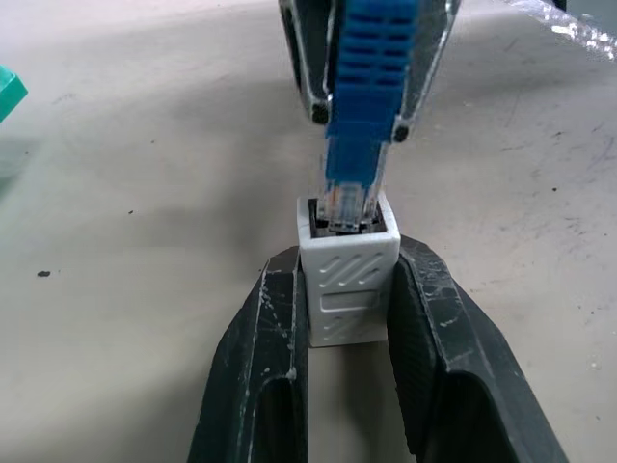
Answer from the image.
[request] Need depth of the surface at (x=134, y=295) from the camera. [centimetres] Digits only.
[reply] 10.3
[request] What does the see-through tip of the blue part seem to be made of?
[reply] It seems to be made of clear plastic.
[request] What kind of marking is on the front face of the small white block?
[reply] Raised diagonal ridges
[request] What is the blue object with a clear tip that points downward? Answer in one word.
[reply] Connector
